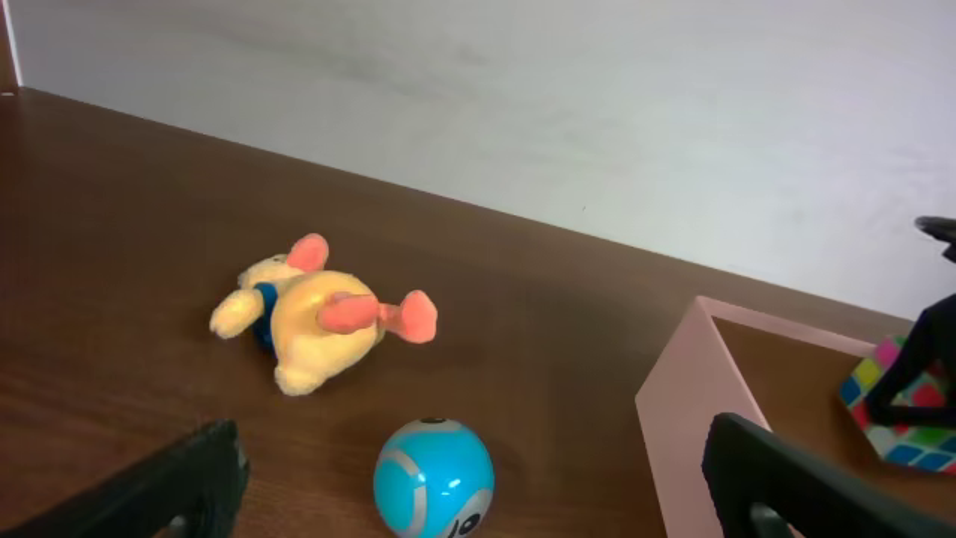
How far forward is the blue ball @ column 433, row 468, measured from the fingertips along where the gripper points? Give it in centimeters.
8.4 centimeters
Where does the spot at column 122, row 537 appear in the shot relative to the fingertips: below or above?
Below
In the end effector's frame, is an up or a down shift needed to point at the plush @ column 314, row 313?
Down
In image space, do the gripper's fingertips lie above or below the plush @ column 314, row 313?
Below
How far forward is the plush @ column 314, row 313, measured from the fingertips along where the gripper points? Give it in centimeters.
16.7 centimeters
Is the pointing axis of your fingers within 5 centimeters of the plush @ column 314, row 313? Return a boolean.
False
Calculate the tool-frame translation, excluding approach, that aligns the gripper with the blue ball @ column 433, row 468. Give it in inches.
0.8 inches to the left, 4.0 inches down
